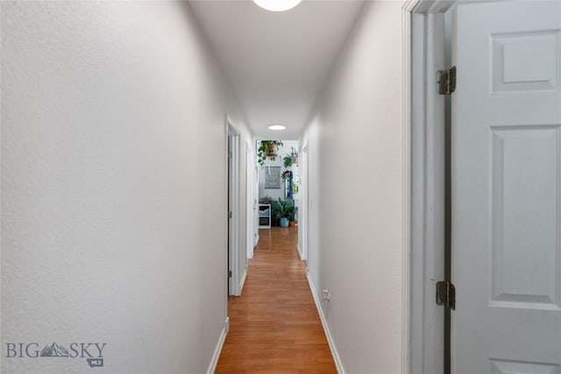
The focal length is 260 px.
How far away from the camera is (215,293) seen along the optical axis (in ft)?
6.92

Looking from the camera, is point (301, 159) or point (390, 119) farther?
point (301, 159)

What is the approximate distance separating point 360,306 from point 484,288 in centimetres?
77

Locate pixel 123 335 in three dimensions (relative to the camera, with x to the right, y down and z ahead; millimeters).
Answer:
(-500, 474, 837)

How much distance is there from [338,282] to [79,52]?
2.03 m

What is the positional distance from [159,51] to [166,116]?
0.27 meters

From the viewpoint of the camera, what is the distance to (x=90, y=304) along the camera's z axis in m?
0.69

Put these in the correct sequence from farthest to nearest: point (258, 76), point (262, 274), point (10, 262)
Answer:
point (262, 274), point (258, 76), point (10, 262)

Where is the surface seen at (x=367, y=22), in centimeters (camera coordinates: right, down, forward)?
(48, -90, 144)

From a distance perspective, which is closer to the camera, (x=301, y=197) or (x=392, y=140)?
(x=392, y=140)

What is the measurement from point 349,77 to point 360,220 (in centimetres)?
98

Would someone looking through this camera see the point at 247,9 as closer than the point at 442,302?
No

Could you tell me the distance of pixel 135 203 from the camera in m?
0.92

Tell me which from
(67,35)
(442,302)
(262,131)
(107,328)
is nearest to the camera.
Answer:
(67,35)

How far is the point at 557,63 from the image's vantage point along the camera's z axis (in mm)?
861

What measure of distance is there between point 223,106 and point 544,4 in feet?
6.77

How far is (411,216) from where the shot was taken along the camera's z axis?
968 millimetres

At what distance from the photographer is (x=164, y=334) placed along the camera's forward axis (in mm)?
1147

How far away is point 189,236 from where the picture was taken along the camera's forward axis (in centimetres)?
150

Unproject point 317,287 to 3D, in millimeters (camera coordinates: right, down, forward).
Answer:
(436, 1179, 3078)

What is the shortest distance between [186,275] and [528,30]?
1.77 m

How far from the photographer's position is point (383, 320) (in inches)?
47.8

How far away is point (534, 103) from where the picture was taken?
34.2 inches
